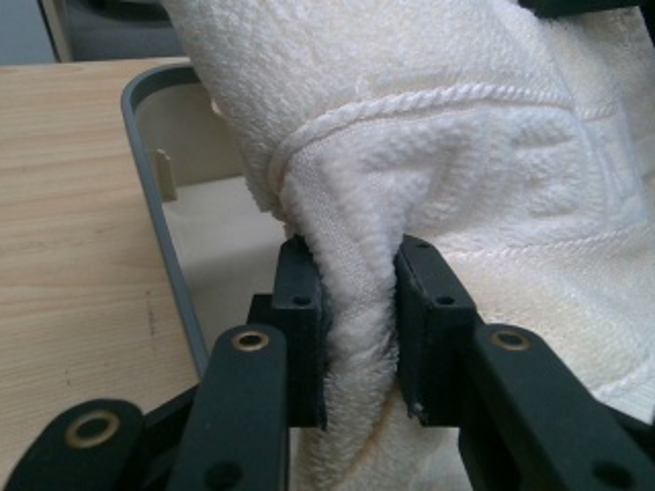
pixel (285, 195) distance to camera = 9.2 cm.
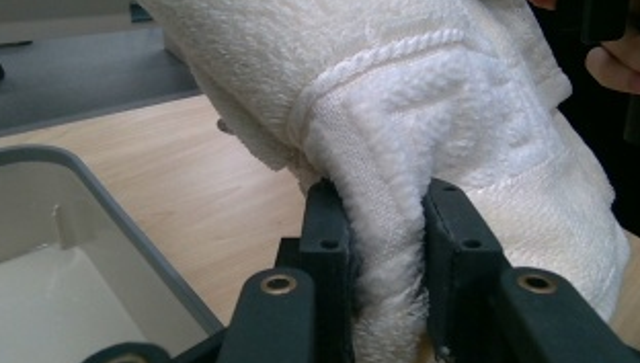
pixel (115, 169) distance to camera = 44.0 cm.
